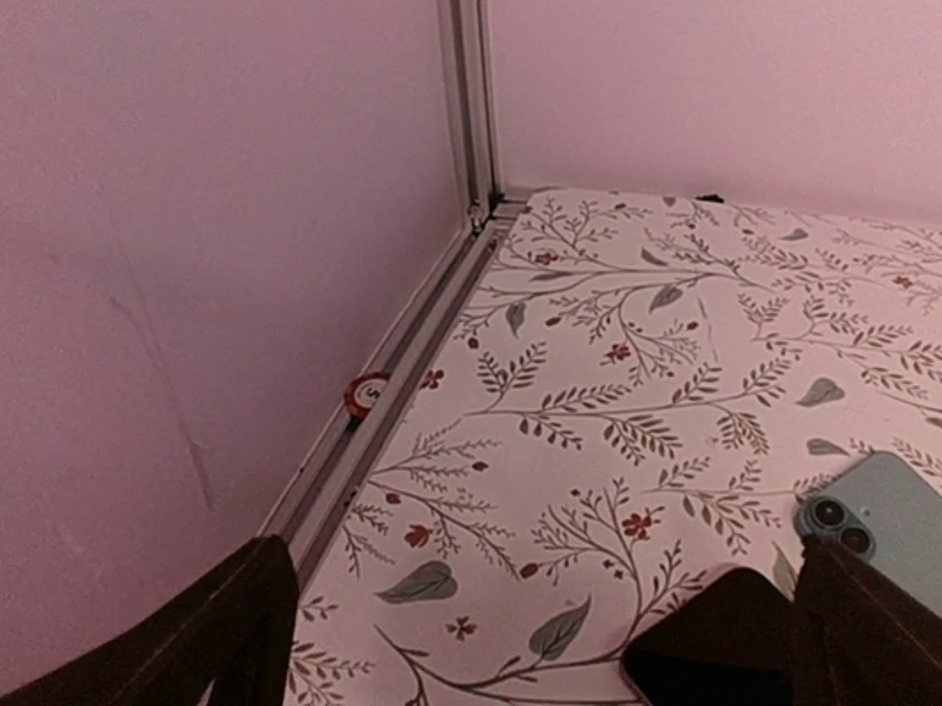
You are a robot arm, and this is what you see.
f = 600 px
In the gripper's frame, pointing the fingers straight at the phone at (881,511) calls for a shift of 0.158 m right and 0.114 m down.
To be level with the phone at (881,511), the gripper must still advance 0.103 m.
